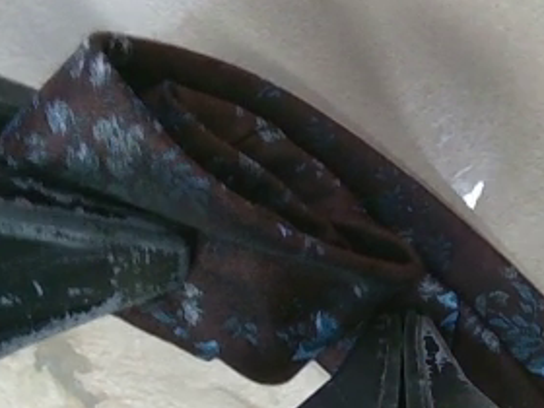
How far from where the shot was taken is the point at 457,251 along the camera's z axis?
0.470 feet

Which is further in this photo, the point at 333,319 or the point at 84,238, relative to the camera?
the point at 333,319

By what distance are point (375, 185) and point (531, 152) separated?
3.0 centimetres

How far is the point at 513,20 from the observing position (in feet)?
0.437

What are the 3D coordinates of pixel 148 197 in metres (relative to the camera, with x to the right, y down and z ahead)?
(-0.016, -0.001, 0.107)

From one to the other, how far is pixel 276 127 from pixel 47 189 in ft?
0.150

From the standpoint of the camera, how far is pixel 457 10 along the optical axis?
0.137m

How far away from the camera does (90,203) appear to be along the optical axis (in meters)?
0.105

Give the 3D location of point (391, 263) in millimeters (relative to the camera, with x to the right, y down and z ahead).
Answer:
(22, 11, 138)

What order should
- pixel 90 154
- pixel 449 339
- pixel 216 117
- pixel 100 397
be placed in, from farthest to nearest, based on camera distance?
pixel 100 397 → pixel 449 339 → pixel 216 117 → pixel 90 154

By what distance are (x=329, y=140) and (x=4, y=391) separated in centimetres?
11.8

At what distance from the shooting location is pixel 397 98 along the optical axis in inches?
5.74

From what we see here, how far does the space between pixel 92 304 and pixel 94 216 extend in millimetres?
17

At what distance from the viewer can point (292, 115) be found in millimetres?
138

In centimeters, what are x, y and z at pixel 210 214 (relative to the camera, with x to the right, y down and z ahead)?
(-0.8, 0.2, 11.1)

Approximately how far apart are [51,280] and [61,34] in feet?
0.272

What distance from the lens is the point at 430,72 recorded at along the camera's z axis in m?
0.142

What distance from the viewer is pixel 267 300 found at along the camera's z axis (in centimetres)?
13.0

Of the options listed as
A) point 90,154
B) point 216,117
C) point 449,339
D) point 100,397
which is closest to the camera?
point 90,154

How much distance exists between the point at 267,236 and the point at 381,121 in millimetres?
44

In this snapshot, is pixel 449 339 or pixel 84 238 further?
pixel 449 339

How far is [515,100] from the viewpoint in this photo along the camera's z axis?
0.136 meters

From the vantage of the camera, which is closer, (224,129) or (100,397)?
(224,129)
